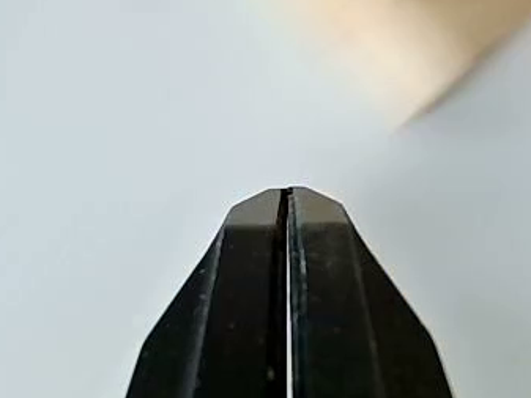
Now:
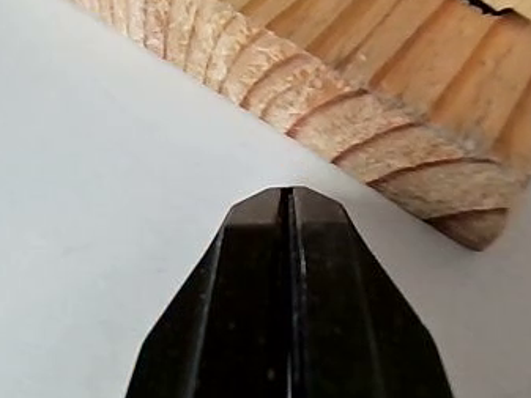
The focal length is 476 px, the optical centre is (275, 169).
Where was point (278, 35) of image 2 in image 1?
moved
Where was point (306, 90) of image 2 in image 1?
moved
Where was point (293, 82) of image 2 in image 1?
moved
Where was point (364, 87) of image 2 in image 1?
moved
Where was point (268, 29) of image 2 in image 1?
moved
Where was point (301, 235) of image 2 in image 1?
on the gripper
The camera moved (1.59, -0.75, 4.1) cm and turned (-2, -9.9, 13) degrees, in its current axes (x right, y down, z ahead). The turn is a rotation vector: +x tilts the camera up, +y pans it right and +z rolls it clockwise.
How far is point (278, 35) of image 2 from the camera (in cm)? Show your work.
In image 1: it moved, so can't triangulate
Depth ≈ 9.9 cm
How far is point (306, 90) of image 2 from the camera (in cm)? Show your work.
In image 1: it moved, so can't triangulate
Depth ≈ 10.4 cm
